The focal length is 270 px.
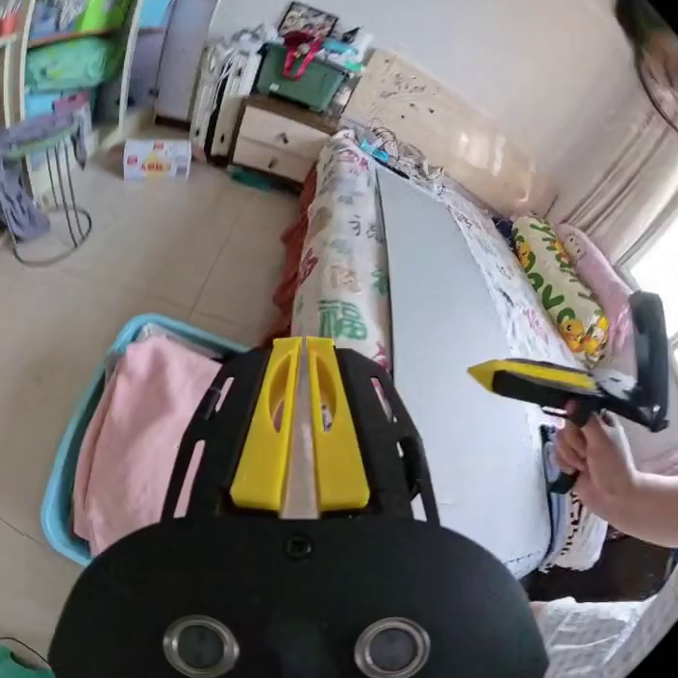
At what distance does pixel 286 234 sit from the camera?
4.143ft

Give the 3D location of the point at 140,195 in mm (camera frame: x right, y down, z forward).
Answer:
(-1200, -897, 1227)

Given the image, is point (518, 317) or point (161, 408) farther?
point (518, 317)

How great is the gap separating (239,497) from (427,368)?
594 mm

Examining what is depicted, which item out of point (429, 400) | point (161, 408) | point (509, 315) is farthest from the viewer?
point (509, 315)

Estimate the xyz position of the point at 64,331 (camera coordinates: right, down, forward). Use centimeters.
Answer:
(-108.0, -2.6, 71.1)

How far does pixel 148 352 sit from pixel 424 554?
0.586m

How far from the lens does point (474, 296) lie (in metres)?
0.955

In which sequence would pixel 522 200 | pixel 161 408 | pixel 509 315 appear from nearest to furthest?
1. pixel 161 408
2. pixel 509 315
3. pixel 522 200

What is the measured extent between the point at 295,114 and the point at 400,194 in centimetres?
100.6

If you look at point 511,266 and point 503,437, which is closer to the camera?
point 503,437

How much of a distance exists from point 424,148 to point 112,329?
8.615ft

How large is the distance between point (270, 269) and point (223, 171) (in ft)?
3.580

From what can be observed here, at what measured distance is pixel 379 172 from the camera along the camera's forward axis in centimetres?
137.7

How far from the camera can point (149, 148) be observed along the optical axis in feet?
3.902

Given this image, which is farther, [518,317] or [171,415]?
[518,317]

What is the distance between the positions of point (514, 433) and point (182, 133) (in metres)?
3.058

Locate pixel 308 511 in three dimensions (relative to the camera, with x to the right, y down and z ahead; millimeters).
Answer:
(-39, 256, 352)

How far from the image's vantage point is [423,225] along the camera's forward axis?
1.139 m

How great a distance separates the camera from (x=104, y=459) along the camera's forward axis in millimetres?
346

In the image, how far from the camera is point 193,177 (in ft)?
4.979

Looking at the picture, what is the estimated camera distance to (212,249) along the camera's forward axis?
1.263 meters

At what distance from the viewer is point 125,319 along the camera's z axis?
2.849 ft
